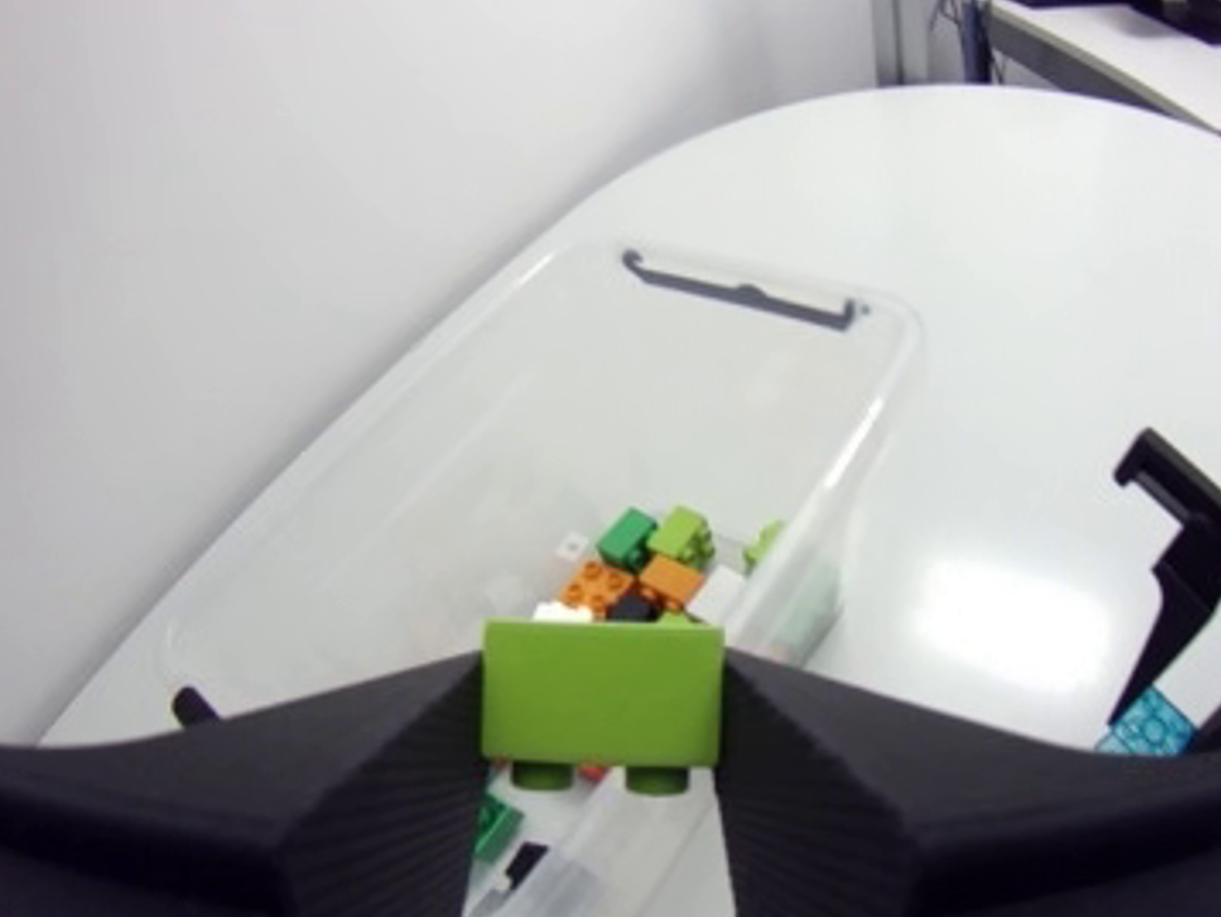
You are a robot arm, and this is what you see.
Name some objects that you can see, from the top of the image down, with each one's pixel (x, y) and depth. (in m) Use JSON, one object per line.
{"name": "clear plastic bin", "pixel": [603, 381], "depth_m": 0.405}
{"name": "orange toy block", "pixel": [672, 583], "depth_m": 0.394}
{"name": "orange toy block", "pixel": [593, 586], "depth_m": 0.418}
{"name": "blue patterned cube", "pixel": [1154, 727], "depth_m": 0.237}

